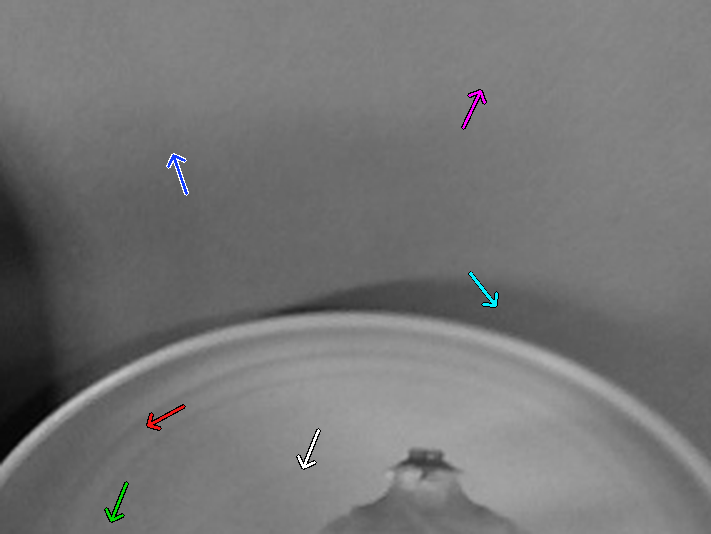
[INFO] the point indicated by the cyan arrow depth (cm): 21.8
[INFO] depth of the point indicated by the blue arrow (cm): 21.8
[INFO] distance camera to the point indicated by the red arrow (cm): 21.6
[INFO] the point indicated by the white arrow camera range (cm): 22.2
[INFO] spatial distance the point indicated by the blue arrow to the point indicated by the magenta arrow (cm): 6.7
